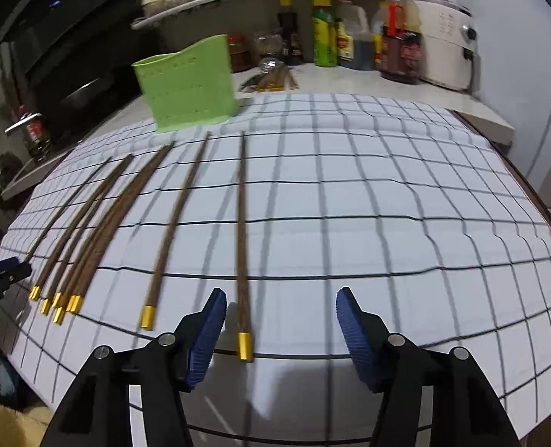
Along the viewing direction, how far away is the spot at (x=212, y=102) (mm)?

306 millimetres.

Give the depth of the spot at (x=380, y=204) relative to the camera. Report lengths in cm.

Looks like 16.9 centimetres.

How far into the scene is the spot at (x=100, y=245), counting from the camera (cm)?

Its depth is about 17.5 centimetres.

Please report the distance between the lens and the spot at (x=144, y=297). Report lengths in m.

The spot at (x=144, y=297) sits about 0.138 metres away.

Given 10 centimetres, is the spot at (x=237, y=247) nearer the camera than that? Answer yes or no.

No.

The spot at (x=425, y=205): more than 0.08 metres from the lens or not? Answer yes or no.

Yes.

